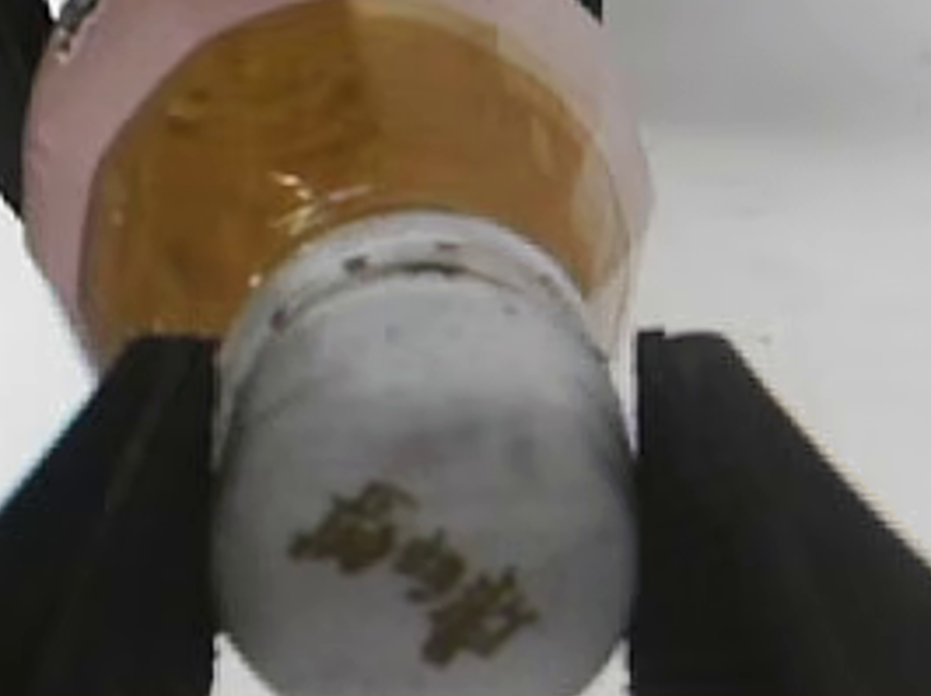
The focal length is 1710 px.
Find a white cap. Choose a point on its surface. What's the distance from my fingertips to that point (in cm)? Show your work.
Where the fingertips would meet: pixel (433, 468), depth ≈ 12.1 cm
White cap: pixel (428, 473), depth ≈ 10.7 cm
Forward = object depth − fingertip depth = 10.7 − 12.1 = -1.4 cm
Right of the fingertips ≈ 0.0 cm
Down from the fingertips ≈ -0.3 cm
Distance = √(forward² + right² + down²) = √((-1.4)² + 0.0² + (-0.3)²) = 1.4 cm
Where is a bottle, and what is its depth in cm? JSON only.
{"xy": [337, 148], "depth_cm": 13.9}
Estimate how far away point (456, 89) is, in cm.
14.4
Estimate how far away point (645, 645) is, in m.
0.111
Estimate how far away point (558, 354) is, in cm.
11.2
